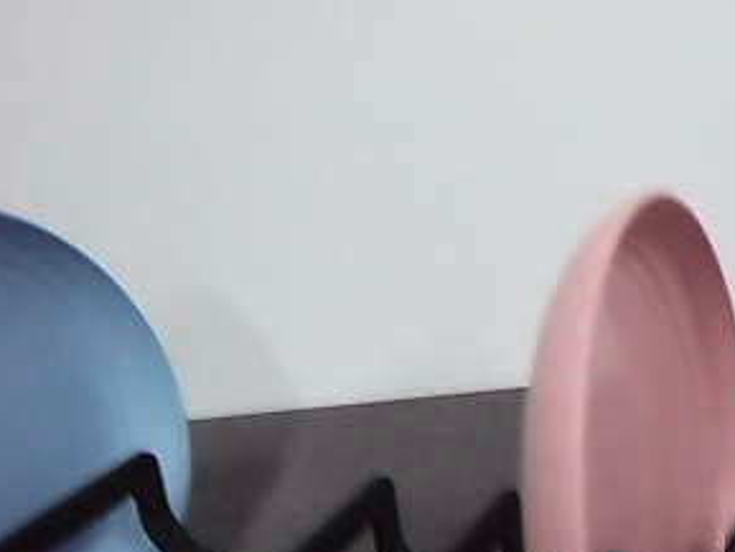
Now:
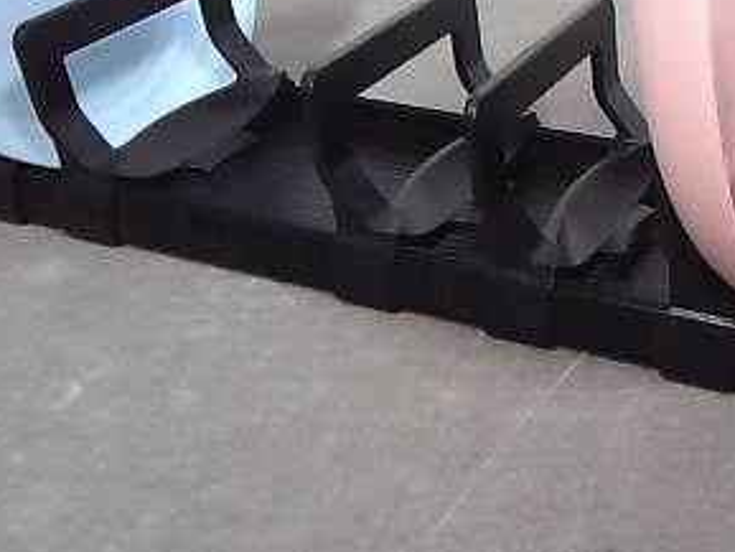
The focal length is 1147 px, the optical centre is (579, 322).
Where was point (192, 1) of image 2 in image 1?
[127, 498]
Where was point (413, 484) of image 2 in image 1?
out of view
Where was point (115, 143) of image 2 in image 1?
out of view
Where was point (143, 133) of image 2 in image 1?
out of view
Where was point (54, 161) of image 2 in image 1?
out of view
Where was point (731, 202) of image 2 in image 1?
out of view
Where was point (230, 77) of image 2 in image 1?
out of view
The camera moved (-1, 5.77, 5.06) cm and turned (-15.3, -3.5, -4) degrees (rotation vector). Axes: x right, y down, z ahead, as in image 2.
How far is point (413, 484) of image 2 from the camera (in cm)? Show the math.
Same point in image 1: out of view, so can't triangulate
Depth ≈ 31.4 cm
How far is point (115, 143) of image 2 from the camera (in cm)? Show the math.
Same point in image 1: out of view, so can't triangulate
Depth ≈ 44.0 cm
